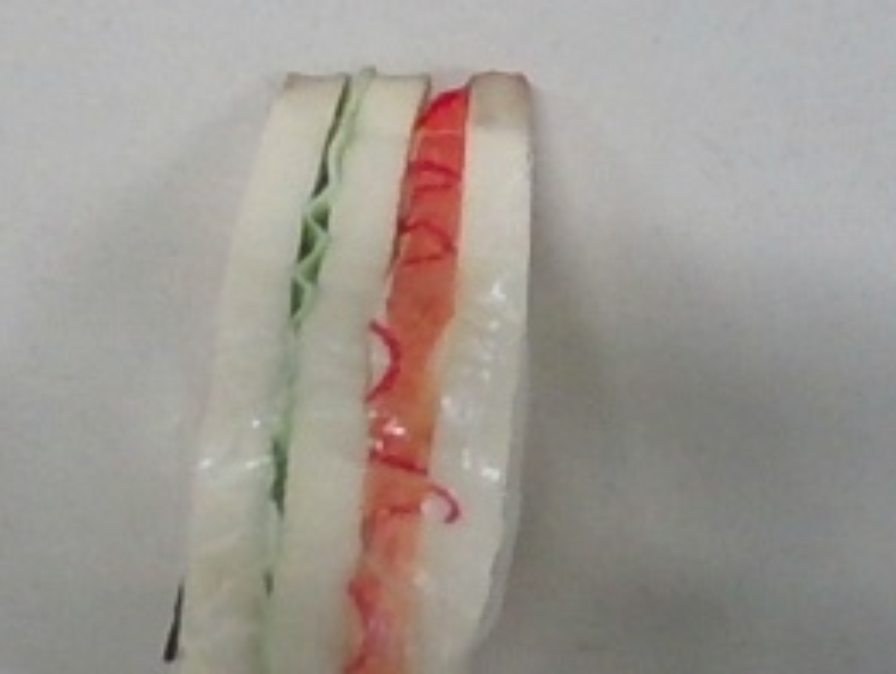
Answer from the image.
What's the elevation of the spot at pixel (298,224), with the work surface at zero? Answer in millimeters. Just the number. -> 41
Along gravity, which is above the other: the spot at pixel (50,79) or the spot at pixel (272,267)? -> spot at pixel (272,267)
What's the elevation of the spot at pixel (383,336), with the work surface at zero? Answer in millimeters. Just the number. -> 56
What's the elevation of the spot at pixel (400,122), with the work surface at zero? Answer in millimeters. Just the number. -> 16
